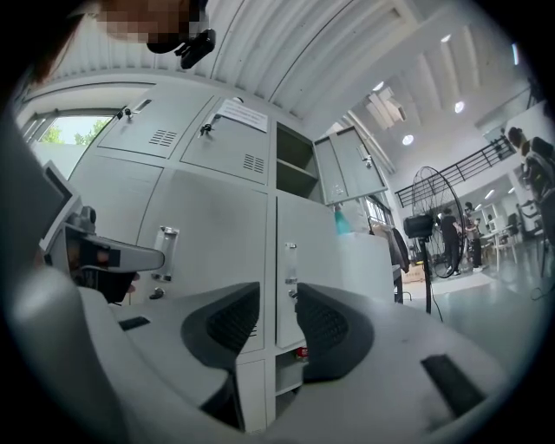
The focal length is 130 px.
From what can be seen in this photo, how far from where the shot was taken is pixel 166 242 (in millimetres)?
216

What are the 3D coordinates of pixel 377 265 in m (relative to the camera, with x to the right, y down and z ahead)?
(0.516, 0.239, 0.555)

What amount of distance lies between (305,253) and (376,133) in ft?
16.452

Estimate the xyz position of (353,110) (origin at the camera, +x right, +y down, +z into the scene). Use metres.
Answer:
(1.961, -2.798, 2.503)

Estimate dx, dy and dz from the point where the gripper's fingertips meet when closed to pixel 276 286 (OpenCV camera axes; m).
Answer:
(0.005, 0.124, 0.215)

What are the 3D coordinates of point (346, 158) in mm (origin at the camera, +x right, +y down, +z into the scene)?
(328, -289, 545)

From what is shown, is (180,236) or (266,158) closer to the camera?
(180,236)

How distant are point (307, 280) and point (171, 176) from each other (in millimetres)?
462

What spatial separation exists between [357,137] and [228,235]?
72.5 cm

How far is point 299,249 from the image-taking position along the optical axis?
38.3 cm

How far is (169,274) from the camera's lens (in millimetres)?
202

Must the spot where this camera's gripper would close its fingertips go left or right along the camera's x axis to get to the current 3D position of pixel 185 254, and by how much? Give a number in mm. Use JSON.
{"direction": "left", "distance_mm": 181}

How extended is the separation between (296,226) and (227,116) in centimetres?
49.0

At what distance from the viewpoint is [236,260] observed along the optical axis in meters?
0.291

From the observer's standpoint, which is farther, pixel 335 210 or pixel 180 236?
pixel 335 210

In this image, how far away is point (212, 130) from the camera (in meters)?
0.363

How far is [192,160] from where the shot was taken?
30.4 centimetres

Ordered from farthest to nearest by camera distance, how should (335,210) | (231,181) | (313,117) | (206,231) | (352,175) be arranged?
(313,117)
(335,210)
(352,175)
(231,181)
(206,231)

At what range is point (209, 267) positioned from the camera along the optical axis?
25.3 centimetres

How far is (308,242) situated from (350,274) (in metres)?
0.233

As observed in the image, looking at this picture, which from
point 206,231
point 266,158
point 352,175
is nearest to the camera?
point 206,231

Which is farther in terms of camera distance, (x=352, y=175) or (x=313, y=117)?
(x=313, y=117)

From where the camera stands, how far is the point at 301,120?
58.74 inches

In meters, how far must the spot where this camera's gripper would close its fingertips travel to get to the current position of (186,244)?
0.224

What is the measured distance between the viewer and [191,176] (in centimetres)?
28.5

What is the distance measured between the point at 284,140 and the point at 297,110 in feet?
3.963

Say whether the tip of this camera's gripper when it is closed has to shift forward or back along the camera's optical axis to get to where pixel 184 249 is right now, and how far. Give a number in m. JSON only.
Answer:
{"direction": "forward", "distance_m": 0.127}
